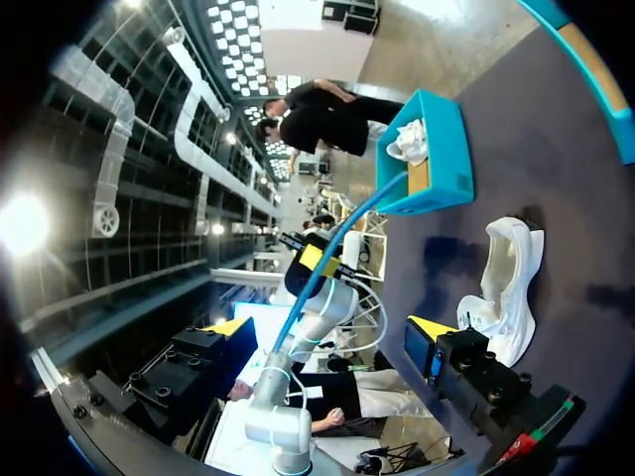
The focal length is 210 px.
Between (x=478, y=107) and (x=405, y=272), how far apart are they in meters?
0.647

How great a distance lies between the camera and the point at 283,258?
7262 mm

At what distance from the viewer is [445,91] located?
1382 millimetres

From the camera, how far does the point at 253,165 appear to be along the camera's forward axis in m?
6.892

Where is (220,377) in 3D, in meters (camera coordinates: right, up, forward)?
(-0.046, -0.056, 0.065)

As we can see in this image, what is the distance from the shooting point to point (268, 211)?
746.1cm

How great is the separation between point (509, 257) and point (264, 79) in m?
7.026

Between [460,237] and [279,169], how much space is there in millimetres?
7495

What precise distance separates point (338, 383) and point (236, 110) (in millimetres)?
7836

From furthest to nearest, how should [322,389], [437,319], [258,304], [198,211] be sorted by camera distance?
[198,211] → [258,304] → [322,389] → [437,319]

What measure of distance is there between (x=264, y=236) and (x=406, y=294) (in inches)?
289.89

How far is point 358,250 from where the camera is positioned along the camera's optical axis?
202.3 centimetres

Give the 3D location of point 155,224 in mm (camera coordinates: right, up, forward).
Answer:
(-4169, 456, 3628)

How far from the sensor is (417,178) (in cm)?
70.1

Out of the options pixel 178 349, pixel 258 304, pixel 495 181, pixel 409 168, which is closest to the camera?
pixel 178 349

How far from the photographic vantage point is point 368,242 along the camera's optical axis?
11.538 feet

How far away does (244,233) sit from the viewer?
7263 mm

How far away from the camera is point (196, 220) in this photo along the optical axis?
5.195 m

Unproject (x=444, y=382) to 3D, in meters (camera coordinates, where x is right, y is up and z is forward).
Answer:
(0.047, -0.058, 0.064)

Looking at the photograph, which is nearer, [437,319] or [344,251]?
[437,319]

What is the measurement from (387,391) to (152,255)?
5302 mm

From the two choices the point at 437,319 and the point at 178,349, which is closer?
the point at 178,349

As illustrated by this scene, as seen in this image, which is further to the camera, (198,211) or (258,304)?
(198,211)
